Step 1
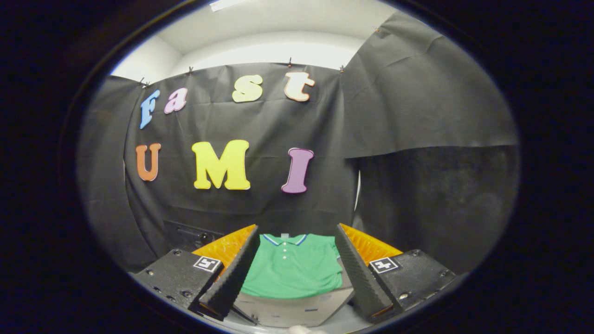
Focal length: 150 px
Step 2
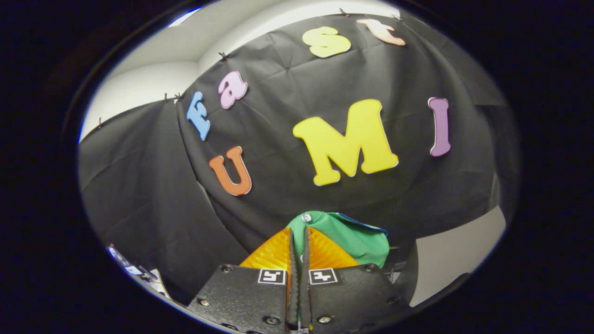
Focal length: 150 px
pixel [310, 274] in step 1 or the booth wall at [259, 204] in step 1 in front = pixel [310, 274] in step 1
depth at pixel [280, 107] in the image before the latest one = 804 millimeters
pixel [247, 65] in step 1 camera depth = 731 millimeters
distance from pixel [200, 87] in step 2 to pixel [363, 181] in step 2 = 1151 millimeters
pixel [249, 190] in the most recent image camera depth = 812 millimeters
